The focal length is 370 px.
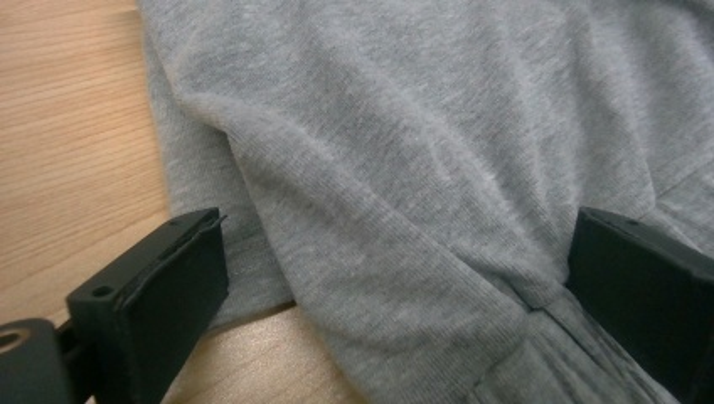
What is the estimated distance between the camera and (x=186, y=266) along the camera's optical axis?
0.07 m

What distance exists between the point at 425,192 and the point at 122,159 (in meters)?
0.09

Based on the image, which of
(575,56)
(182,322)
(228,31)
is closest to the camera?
(182,322)

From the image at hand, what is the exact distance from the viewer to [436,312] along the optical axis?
0.08 meters

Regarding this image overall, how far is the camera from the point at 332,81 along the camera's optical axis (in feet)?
0.35

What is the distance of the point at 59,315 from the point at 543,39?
0.608 feet

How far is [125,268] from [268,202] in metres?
0.04

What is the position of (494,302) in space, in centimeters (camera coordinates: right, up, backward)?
(3.1, -2.3, -8.4)

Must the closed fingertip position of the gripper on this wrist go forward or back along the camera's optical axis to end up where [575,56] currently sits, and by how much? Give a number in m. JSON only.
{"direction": "forward", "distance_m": 0.031}

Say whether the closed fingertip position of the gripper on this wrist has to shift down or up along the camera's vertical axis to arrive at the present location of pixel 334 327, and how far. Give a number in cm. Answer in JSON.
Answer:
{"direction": "down", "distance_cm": 2.1}

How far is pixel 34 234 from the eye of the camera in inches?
3.83

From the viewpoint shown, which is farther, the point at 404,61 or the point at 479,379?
the point at 404,61

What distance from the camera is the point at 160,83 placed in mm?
110

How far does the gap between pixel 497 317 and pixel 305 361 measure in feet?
0.15

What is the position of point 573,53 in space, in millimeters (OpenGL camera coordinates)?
(87, 60, -146)

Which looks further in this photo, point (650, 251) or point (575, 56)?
point (575, 56)

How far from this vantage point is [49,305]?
9.0 centimetres

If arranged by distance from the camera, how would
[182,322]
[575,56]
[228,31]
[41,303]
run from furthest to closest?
[575,56] → [228,31] → [41,303] → [182,322]

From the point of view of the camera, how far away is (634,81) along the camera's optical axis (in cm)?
14.5

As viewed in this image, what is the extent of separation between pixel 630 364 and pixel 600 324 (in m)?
0.01

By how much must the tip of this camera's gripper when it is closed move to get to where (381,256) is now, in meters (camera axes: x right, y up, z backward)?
(-0.004, -0.005, 0.027)

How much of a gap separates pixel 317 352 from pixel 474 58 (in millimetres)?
113

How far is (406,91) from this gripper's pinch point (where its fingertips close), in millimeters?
43

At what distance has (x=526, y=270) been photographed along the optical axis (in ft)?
0.30

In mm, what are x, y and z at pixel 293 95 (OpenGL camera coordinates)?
(-19, 31, -106)

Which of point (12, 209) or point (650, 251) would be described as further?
point (12, 209)

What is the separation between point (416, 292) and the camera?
0.276ft
